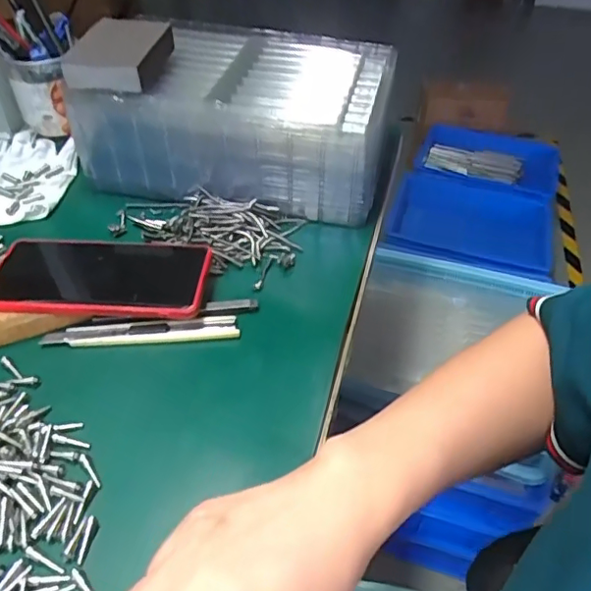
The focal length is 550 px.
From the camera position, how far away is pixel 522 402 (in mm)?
299

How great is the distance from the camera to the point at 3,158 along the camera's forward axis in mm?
538

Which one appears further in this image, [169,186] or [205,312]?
[169,186]

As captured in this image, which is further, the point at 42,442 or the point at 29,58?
the point at 29,58

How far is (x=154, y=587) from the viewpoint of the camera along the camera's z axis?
23.9 centimetres

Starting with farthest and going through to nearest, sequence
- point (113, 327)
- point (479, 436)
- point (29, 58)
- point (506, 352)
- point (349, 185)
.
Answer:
1. point (29, 58)
2. point (349, 185)
3. point (113, 327)
4. point (506, 352)
5. point (479, 436)

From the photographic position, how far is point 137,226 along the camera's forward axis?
50.2 cm

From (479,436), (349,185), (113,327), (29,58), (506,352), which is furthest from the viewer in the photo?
(29,58)

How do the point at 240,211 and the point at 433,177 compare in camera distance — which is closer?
the point at 240,211

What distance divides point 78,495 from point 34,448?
0.150 feet

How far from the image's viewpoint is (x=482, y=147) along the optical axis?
5.542 feet

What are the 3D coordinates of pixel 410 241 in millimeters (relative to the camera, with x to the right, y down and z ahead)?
(281, -130, 1344)

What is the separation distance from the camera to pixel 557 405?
0.992 ft

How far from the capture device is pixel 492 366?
32.4 cm

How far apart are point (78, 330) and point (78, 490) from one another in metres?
0.127

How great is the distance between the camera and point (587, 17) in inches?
86.76

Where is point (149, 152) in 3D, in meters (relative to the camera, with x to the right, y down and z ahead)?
(-0.130, -0.128, 0.493)

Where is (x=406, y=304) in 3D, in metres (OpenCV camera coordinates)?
(0.165, 0.014, 0.819)

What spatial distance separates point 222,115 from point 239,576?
352 mm

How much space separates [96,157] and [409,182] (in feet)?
3.648

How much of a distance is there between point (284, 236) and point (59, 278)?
1.251ft

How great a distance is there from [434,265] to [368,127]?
46.9cm

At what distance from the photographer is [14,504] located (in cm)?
31.2
